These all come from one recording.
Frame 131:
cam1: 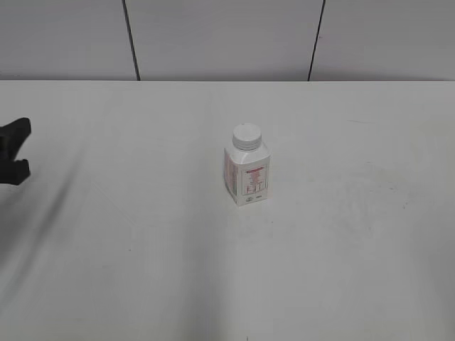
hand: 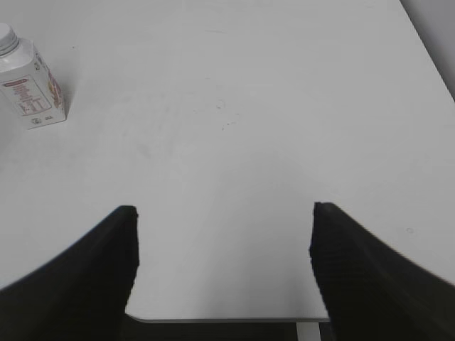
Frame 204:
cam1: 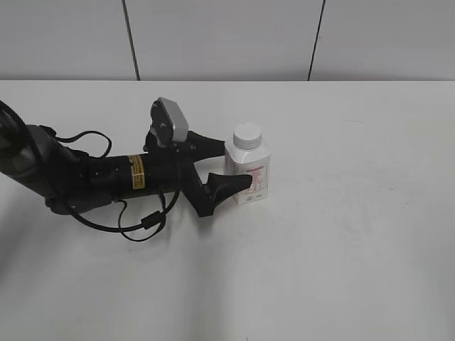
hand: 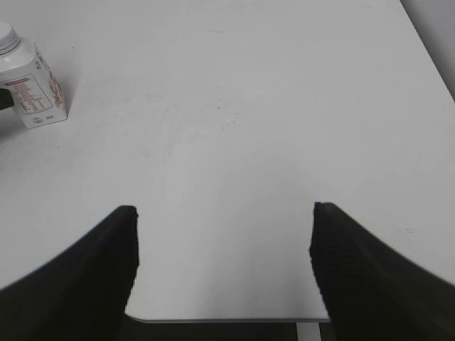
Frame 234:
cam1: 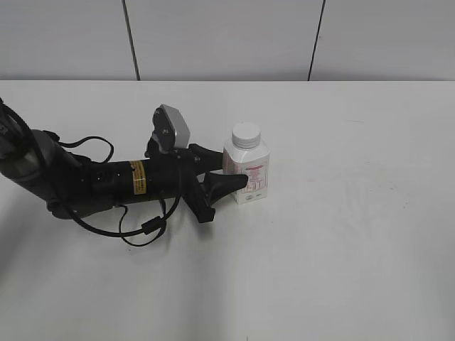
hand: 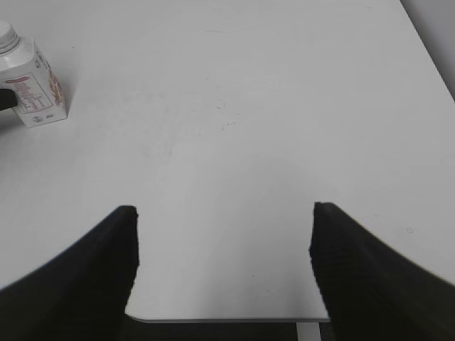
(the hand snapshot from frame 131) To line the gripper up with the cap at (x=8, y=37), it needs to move 22.2 centimetres left.
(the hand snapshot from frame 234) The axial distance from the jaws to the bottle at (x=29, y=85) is 29.6 centimetres.
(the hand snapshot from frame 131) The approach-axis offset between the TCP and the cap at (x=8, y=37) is 29.3 centimetres.
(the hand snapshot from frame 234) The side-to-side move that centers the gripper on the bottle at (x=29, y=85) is 21.4 centimetres left.
